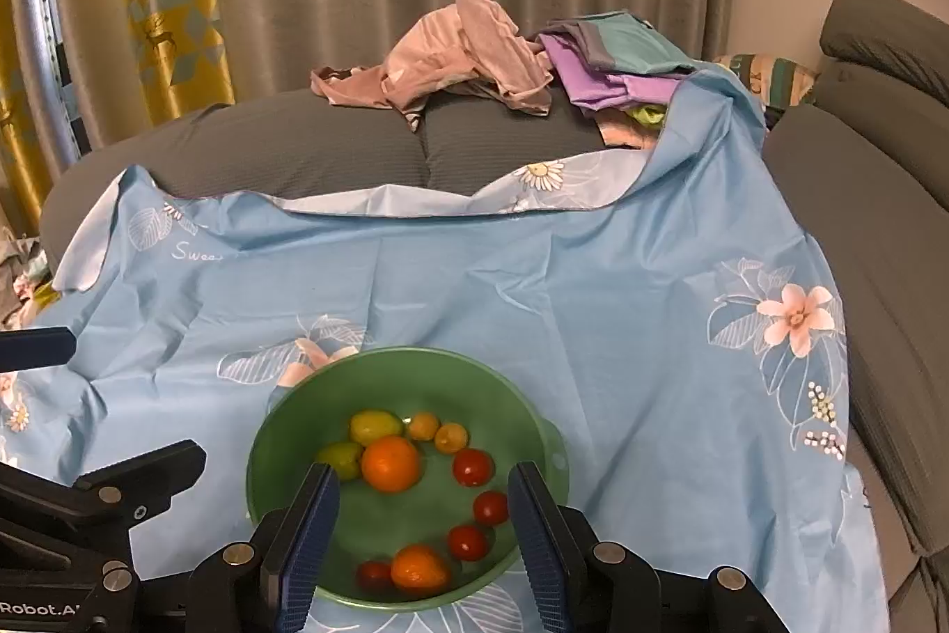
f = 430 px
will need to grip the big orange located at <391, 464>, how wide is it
About 4.8 cm

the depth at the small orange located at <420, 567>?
About 26.9 cm

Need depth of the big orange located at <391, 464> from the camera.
About 31.9 cm

